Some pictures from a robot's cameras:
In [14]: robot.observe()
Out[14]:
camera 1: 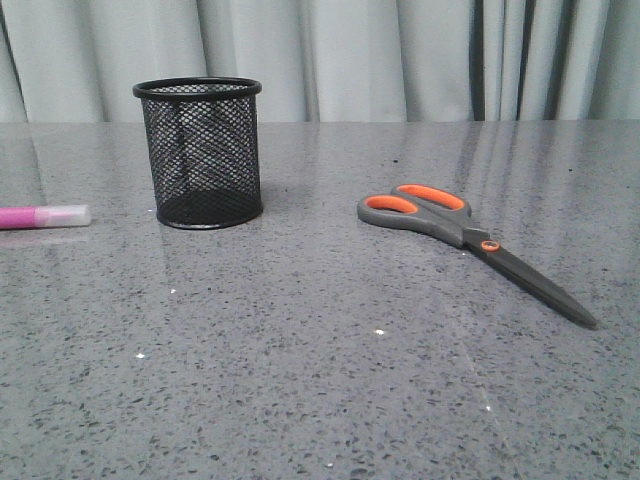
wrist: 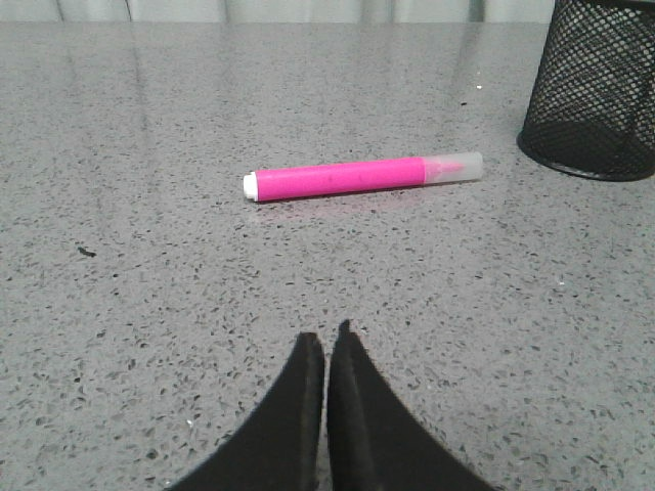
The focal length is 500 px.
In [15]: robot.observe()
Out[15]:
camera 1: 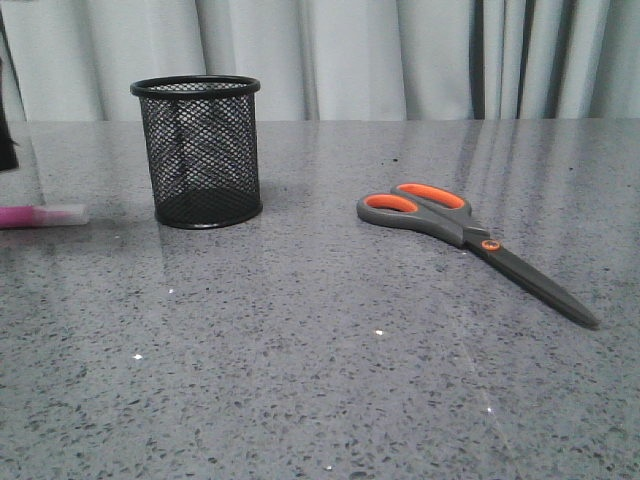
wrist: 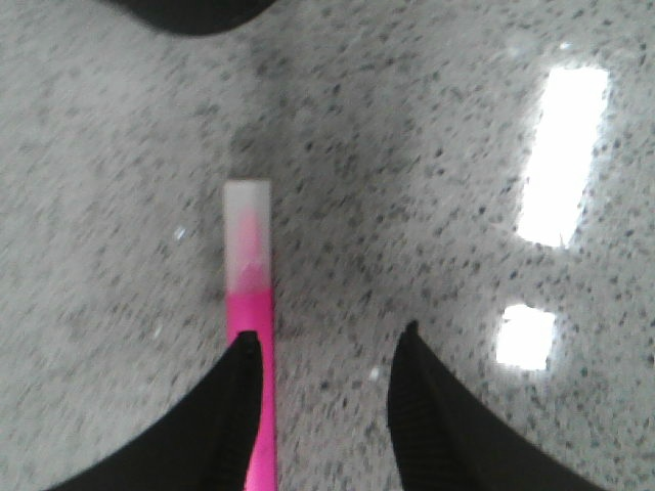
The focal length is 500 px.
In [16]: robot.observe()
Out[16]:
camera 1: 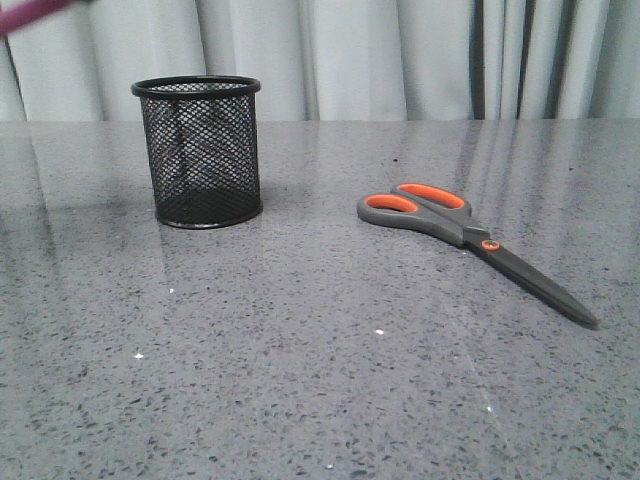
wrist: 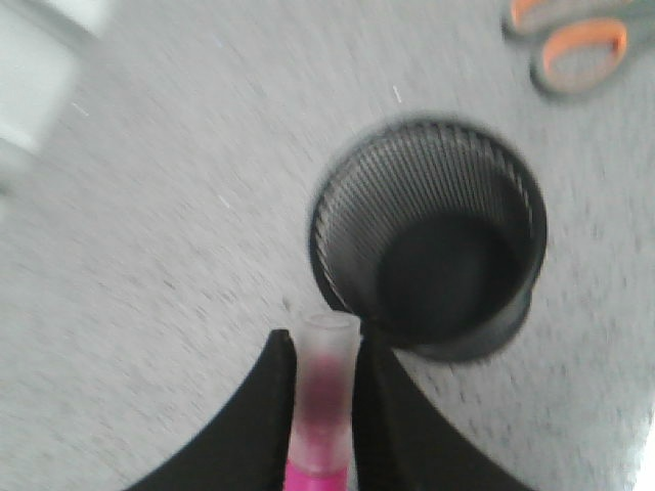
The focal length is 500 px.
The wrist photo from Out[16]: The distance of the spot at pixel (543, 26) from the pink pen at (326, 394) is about 28.1cm.
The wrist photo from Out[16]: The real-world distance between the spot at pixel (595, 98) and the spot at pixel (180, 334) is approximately 28.3cm.
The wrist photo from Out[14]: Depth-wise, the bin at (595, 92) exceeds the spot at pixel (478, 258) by 3.5cm.
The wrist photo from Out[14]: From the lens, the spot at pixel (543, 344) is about 18.7cm away.
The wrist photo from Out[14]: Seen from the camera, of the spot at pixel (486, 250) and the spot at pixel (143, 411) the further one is the spot at pixel (486, 250).
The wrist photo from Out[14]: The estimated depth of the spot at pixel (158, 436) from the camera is 15.2cm.
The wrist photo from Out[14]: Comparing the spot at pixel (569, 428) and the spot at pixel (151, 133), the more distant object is the spot at pixel (151, 133).
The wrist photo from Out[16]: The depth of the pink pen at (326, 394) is 11.4cm.
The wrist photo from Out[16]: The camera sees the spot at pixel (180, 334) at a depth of 32.5cm.
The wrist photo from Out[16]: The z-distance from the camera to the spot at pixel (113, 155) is 39.6cm.
